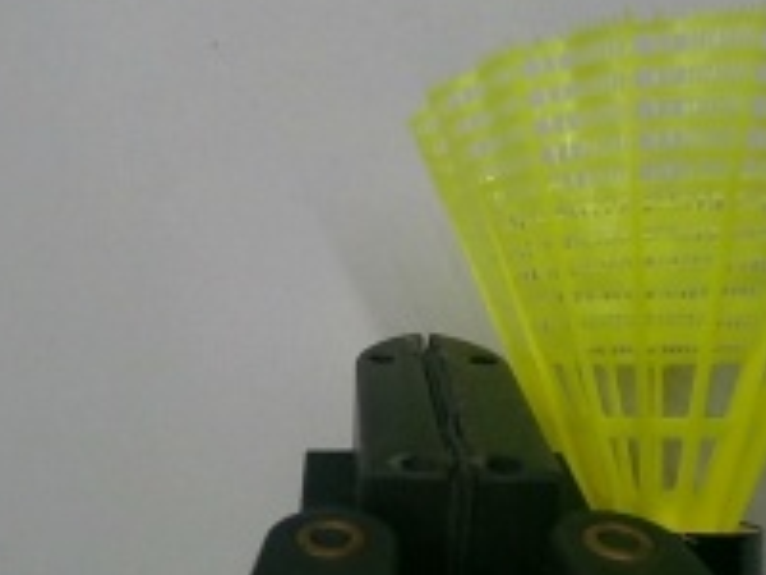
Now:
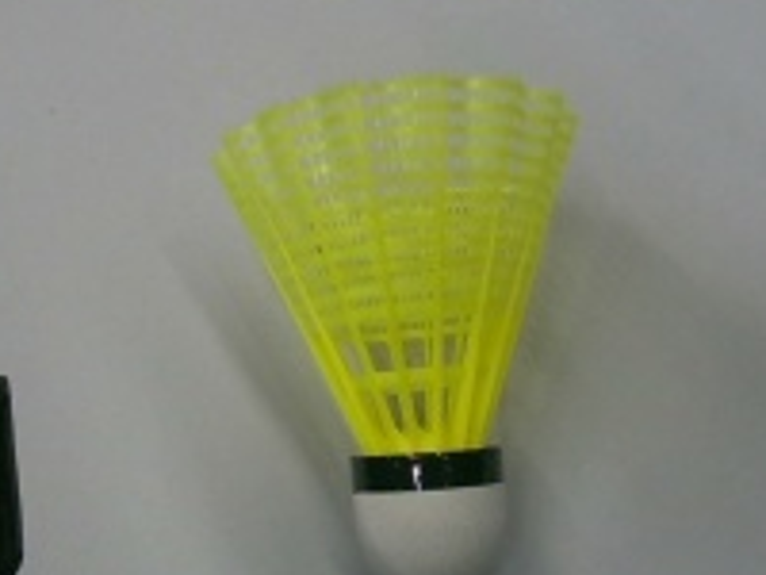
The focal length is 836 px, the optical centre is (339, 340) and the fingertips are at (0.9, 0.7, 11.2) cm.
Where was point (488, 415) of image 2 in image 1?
[751, 493]
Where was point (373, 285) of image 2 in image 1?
[618, 300]
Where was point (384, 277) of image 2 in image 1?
[636, 291]
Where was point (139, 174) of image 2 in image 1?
[312, 134]
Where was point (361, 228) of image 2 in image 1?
[612, 221]
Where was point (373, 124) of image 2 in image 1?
[648, 78]
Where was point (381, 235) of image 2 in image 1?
[639, 233]
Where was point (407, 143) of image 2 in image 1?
[695, 107]
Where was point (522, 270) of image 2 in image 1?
out of view
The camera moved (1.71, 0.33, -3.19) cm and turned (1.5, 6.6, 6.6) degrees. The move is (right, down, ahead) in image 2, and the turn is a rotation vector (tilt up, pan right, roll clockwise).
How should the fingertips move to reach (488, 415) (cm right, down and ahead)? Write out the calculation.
Same point in image 1: (751, 493)
Lens distortion: small
With the camera's turn undone = (751, 493) rotated by (-1.5, -6.6, -6.6) degrees = (654, 467)
Parallax in x = 654 − 488 = 166 px
Pixels from centre = 654 − 339 = 315 px
Depth = (focal length × move right − pixels from centre × move ahead) / parallax = (836 × 1.71 − 315 × (-3.19)) / 166 = (1429.56 − (-1004.85)) / 166 = 2434.41 / 166 = 14.7 cm
Right of the camera = (x − centre x) × depth / focal length = (488 − 339) × 14.7 / 836 = 2.6 cm
Down from the camera = (y − centre y) × depth / focal length = (415 − 340) × 14.7 / 836 = 1.3 cm
From the fingertips = (right, down, depth) − fingertips = (2.6, 1.3, 14.7) − (0.9, 0.7, 11.2) = (1.7, 0.6, 3.5) cm
Would the fingertips close on that exact spot? no
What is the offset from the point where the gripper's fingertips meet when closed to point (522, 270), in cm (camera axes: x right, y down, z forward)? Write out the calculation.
Same point in image 1: out of view, so can't triangulate
Depth by eye ≈ 13.7 cm
Right of the camera = (x − centre x) × depth / focal length = (522 − 339) × 13.7 / 836 = 3.0 cm
Down from the camera = (y − centre y) × depth / focal length = (270 − 340) × 13.7 / 836 = -1.1 cm
From the fingertips = (right, down, depth) − fingertips = (3.0, -1.1, 13.7) − (0.9, 0.7, 11.2) = (2.1, -1.8, 2.5) cm
Would the fingertips close on that exact spot? no
